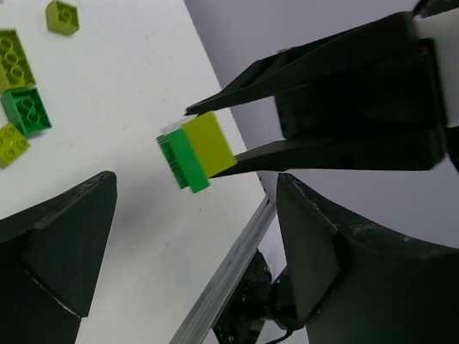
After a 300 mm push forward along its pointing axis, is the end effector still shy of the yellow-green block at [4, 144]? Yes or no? no
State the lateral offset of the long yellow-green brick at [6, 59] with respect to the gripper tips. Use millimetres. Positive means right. -204
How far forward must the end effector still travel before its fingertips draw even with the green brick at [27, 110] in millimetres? 167
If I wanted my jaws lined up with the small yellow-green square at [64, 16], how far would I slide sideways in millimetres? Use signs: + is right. -176
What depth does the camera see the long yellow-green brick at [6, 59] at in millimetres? 346
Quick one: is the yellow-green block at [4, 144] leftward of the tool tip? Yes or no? yes
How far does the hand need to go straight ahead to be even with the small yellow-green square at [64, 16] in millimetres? 302
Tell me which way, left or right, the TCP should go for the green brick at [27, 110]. left
